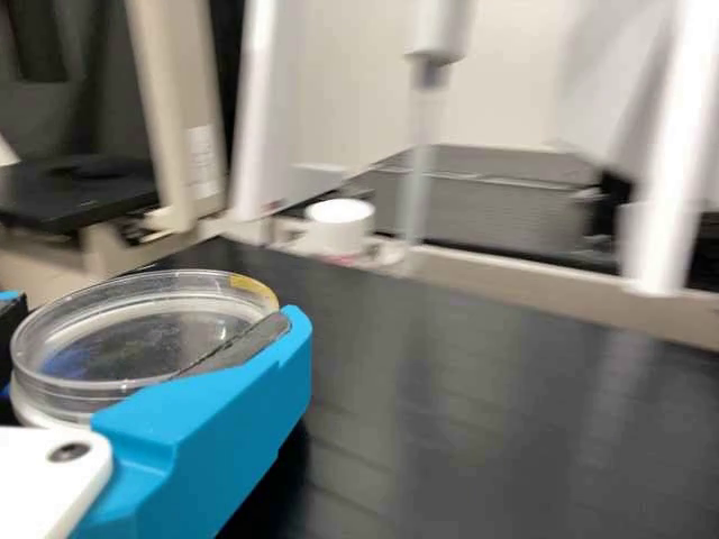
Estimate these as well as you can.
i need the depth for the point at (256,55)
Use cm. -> ~37.3 cm
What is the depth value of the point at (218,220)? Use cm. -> ~40.1 cm
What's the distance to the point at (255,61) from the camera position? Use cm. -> ~37.3 cm
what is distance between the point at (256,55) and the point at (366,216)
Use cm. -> ~14.9 cm
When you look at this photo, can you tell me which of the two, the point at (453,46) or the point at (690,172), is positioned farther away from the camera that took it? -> the point at (453,46)
